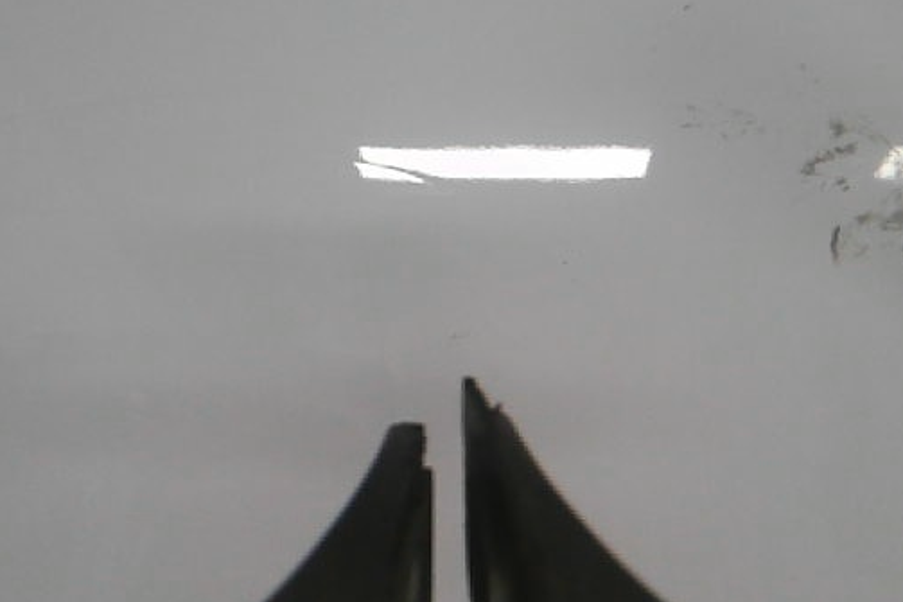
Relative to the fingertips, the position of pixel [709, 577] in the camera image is lower.
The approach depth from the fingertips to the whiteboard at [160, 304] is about 23.8 centimeters.
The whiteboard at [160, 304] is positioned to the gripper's left.
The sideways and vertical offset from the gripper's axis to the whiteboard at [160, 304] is 11.9 centimeters to the left and 8.3 centimeters down.
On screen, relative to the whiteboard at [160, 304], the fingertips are lower.
